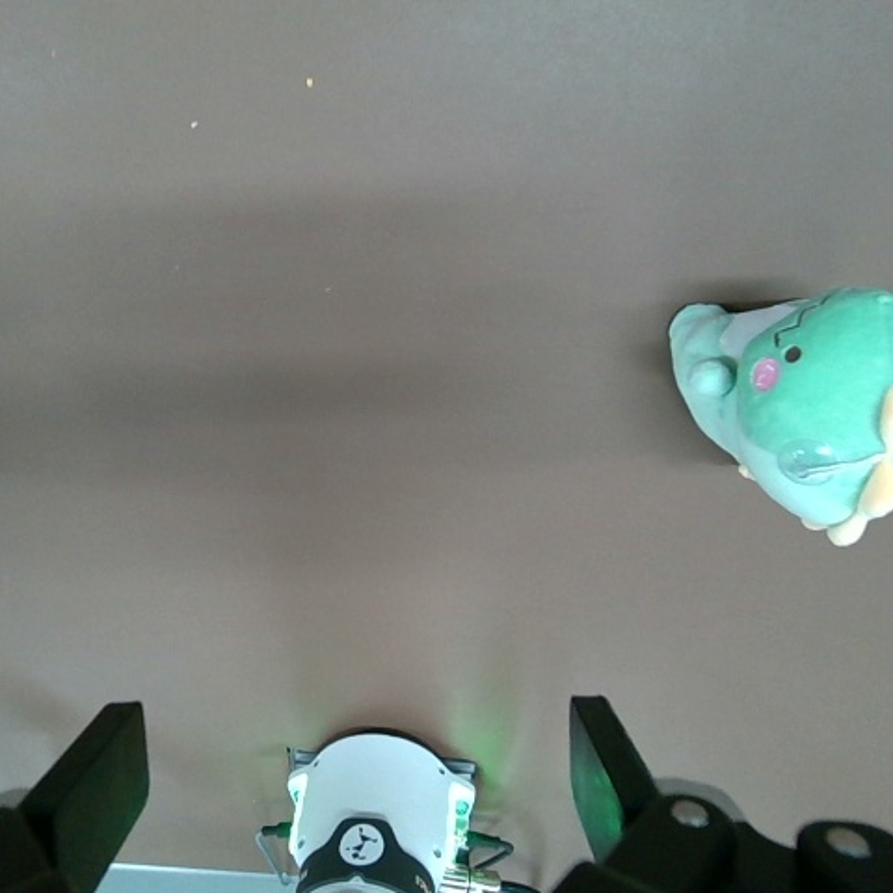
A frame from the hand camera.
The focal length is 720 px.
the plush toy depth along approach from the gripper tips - 0.186 m
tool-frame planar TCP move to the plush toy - Right by 0.218 m, then up by 0.066 m
